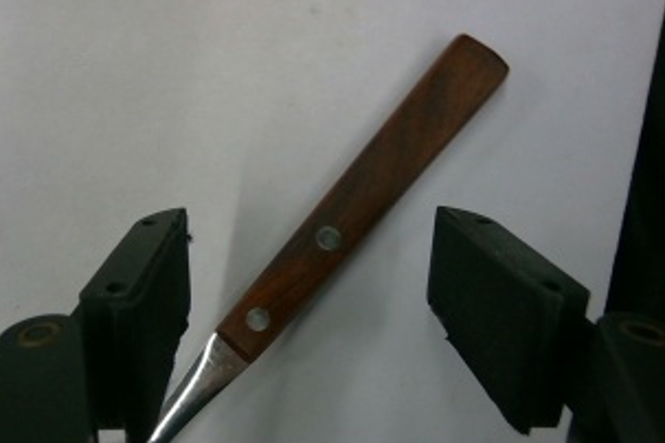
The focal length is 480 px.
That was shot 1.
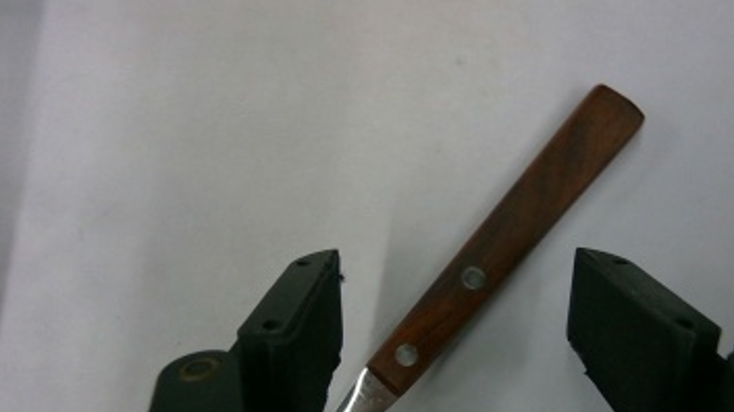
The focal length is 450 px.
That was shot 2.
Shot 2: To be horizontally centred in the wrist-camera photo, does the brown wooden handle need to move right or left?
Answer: left
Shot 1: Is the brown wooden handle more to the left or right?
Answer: right
